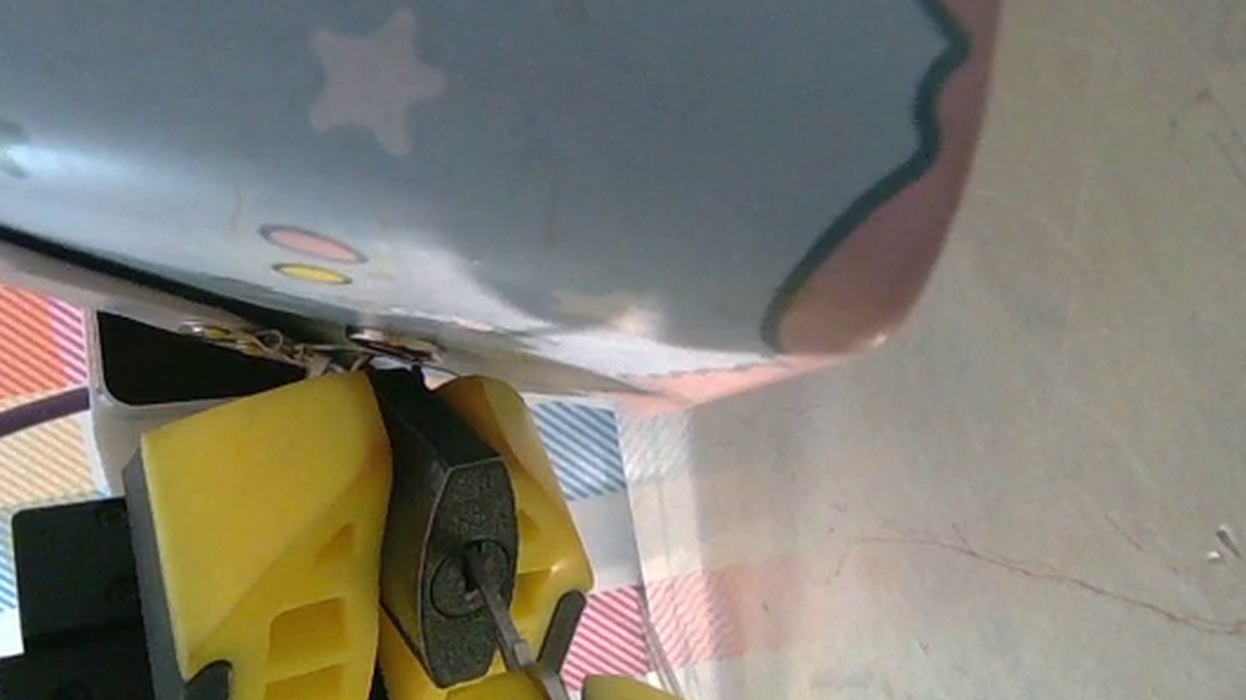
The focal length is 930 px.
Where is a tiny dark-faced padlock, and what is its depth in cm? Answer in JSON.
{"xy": [450, 567], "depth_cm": 11.0}
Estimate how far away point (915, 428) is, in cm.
17.6
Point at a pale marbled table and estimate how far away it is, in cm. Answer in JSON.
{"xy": [1127, 280], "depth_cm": 11.0}
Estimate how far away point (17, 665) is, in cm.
14.8
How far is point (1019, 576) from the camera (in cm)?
14.8
